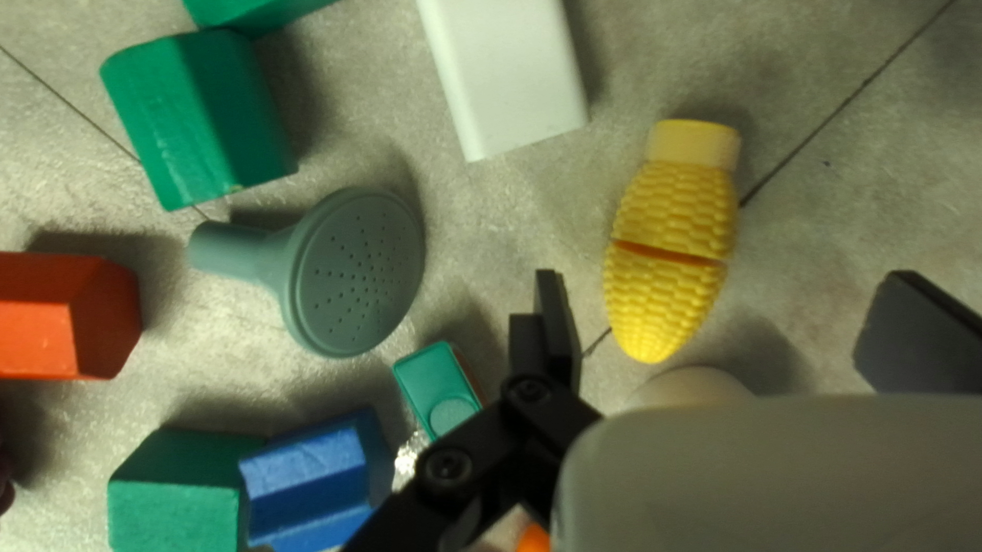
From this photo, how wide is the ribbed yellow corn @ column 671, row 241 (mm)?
Around 36 mm, I'd say.
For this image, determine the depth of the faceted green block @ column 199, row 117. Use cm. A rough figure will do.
14 cm from the camera.
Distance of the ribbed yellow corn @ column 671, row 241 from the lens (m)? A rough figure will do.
Estimated at 0.16 m.
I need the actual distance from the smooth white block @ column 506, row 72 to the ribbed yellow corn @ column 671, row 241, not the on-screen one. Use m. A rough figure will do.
About 0.07 m, straight-line.
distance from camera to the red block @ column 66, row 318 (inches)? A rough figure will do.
The depth is 6 in.
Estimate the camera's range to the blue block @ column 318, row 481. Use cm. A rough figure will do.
Its depth is about 18 cm.
